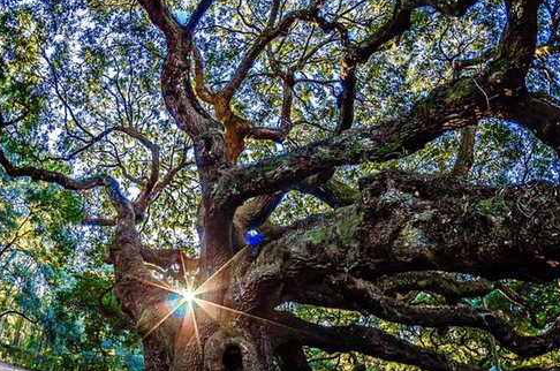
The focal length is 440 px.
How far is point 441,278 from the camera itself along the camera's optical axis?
8905 millimetres

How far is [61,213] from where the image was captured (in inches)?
510

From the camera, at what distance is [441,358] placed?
8247 mm

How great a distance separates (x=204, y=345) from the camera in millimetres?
7124

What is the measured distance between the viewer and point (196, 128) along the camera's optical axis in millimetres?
8301

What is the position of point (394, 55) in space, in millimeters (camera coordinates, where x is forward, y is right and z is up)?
(11332, 2935, 3292)

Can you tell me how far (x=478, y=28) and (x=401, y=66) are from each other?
1918 millimetres

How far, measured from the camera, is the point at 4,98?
40.3 feet

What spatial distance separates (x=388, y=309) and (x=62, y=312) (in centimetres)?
1824

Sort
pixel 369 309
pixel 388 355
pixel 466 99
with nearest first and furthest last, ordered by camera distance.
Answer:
pixel 466 99
pixel 369 309
pixel 388 355

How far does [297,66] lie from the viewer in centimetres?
1089

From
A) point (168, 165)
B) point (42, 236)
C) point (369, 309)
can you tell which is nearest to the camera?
point (369, 309)

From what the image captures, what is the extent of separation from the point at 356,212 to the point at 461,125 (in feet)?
5.80

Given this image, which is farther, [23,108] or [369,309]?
[23,108]

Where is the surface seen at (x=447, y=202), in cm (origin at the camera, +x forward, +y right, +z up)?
(476, 183, -19)

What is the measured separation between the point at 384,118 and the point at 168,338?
285 inches

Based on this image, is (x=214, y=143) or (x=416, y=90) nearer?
(x=214, y=143)

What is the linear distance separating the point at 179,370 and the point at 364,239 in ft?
13.8

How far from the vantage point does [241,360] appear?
647cm

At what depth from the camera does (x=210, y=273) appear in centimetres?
785

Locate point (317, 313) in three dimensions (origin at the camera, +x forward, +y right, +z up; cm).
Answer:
(1485, 129, -442)

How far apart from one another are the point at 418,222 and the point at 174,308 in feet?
16.9

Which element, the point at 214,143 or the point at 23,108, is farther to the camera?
the point at 23,108
